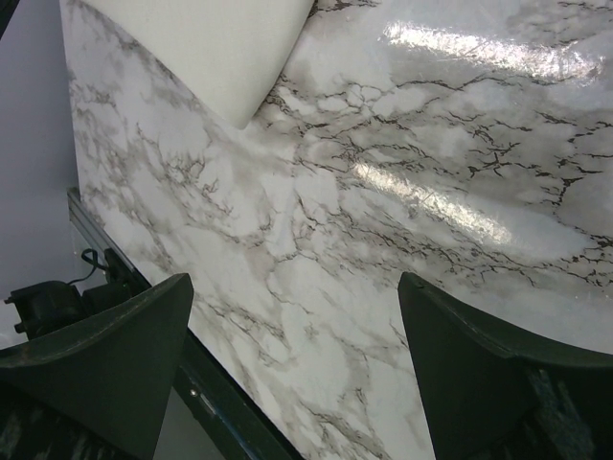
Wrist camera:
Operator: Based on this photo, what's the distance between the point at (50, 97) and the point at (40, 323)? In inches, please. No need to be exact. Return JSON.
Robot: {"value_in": 15}
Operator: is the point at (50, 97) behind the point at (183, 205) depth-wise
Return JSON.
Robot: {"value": true}
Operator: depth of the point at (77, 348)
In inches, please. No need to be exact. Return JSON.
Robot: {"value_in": 3}
